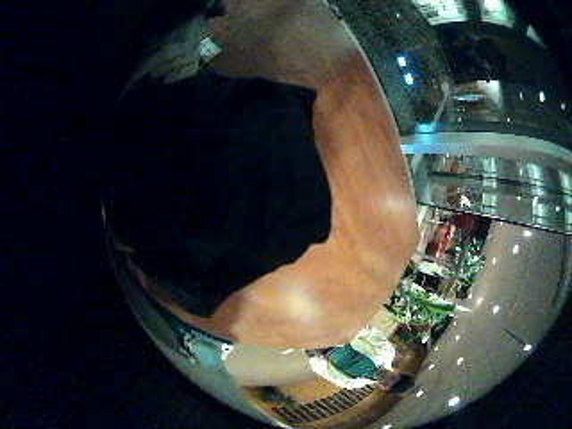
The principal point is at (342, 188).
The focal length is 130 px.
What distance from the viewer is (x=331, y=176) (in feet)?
0.712

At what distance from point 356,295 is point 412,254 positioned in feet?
1.271

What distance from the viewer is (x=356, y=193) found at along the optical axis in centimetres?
26.1

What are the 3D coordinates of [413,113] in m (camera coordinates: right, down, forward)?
(0.432, -0.463, 0.698)

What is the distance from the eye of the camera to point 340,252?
25.3 cm

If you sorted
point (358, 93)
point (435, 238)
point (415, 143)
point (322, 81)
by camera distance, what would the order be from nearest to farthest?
point (322, 81)
point (358, 93)
point (415, 143)
point (435, 238)

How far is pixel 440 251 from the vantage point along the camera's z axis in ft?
11.369

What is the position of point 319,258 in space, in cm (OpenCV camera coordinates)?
(-4.3, 12.3, 22.1)

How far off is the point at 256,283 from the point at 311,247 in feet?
0.347

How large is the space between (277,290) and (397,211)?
36.2 cm

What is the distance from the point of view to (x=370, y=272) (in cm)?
34.4

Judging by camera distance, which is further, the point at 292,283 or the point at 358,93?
the point at 358,93

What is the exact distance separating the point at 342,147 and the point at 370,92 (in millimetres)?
156

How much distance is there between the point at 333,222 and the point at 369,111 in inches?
9.16

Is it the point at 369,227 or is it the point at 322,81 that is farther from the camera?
the point at 369,227

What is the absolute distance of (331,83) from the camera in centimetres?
18.8

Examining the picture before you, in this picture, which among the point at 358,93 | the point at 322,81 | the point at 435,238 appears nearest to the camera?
the point at 322,81

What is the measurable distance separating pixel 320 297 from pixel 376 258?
0.184 m

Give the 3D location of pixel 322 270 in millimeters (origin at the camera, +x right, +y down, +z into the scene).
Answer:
(-39, 156, 229)

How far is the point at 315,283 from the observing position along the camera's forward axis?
0.728ft

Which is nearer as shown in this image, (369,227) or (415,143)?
(369,227)

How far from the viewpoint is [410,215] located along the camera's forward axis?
1.522 feet

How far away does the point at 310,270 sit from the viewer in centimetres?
21.1
